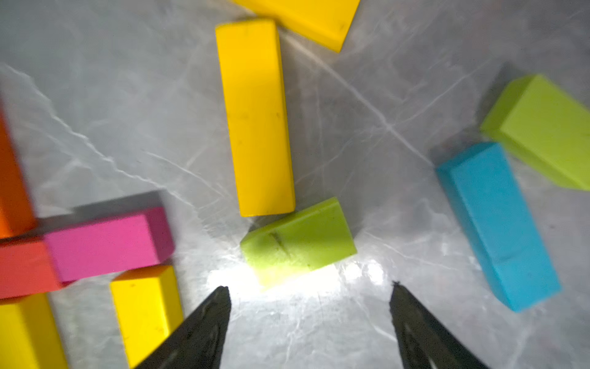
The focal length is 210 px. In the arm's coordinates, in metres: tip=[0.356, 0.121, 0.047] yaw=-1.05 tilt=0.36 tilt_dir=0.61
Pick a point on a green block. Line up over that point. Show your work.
Green block: pixel (306, 241)
Going straight down, the gripper lands at: (304, 272)
Offset right in the image ≈ 0.001 m
Offset up in the image ≈ 0.018 m
Image right, in the arm's axes = (cos(yaw), sin(yaw)) = (cos(-1.05), sin(-1.05)) = (0.498, -0.867)
Image up, in the arm's axes = (-sin(yaw), cos(yaw)) = (0.867, 0.498)
Move = offset right × image right + offset up × image up = 0.001 × (0.498, -0.867) + 0.018 × (0.867, 0.498) = (0.016, 0.008) m
Target = tip + move = (0.356, 0.121) + (0.016, 0.008) = (0.372, 0.129) m
Length of the move = √(0.016² + 0.008²) = 0.018 m
Lined up before the move (within 0.02 m)? 0.018 < 0.02, so yes
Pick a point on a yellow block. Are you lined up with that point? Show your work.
Yellow block: pixel (249, 46)
Going straight down, the gripper lands at: (304, 272)
Offset right in the image ≈ -0.029 m
Offset up in the image ≈ 0.111 m
Image right, in the arm's axes = (cos(yaw), sin(yaw)) = (cos(-1.05), sin(-1.05)) = (0.498, -0.867)
Image up, in the arm's axes = (-sin(yaw), cos(yaw)) = (0.867, 0.498)
Move = offset right × image right + offset up × image up = -0.029 × (0.498, -0.867) + 0.111 × (0.867, 0.498) = (0.082, 0.080) m
Target = tip + move = (0.356, 0.121) + (0.082, 0.080) = (0.438, 0.201) m
Length of the move = √(0.082² + 0.080²) = 0.115 m
Lined up (within 0.02 m)? 0.115 ≥ 0.02, so no
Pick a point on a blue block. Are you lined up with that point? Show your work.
Blue block: pixel (476, 177)
Going straight down, the gripper lands at: (304, 272)
Offset right in the image ≈ 0.091 m
Offset up in the image ≈ 0.052 m
Image right, in the arm's axes = (cos(yaw), sin(yaw)) = (cos(-1.05), sin(-1.05)) = (0.498, -0.867)
Image up, in the arm's axes = (-sin(yaw), cos(yaw)) = (0.867, 0.498)
Move = offset right × image right + offset up × image up = 0.091 × (0.498, -0.867) + 0.052 × (0.867, 0.498) = (0.090, -0.053) m
Target = tip + move = (0.356, 0.121) + (0.090, -0.053) = (0.446, 0.068) m
Length of the move = √(0.090² + (-0.053)²) = 0.104 m
Lined up (within 0.02 m)? 0.104 ≥ 0.02, so no
